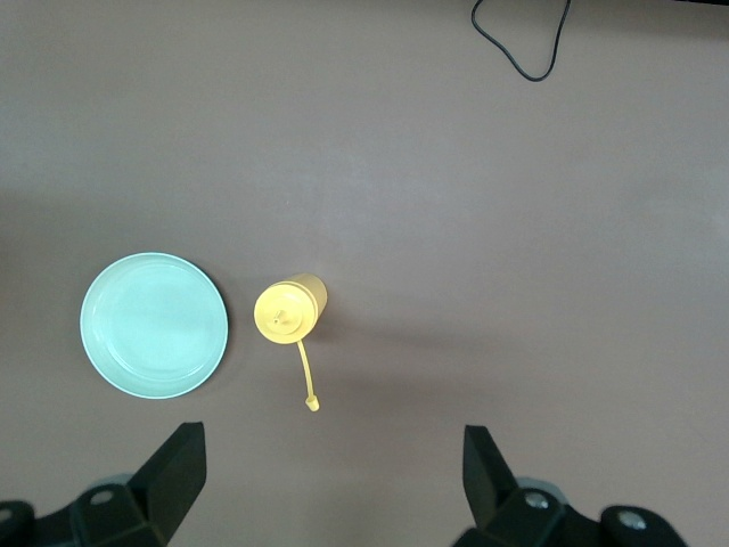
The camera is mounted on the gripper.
Query: Pixel [9, 161] closer than 16 inches to the lens? (yes/no)
Result: No
Query: From the camera, how far is pixel [713, 272]? Roughly is fine. Tell me briefly.
Result: Approximately 24 inches.
Query: pixel [496, 527] vs pixel [273, 209], which is further away
Tell me briefly.
Result: pixel [273, 209]
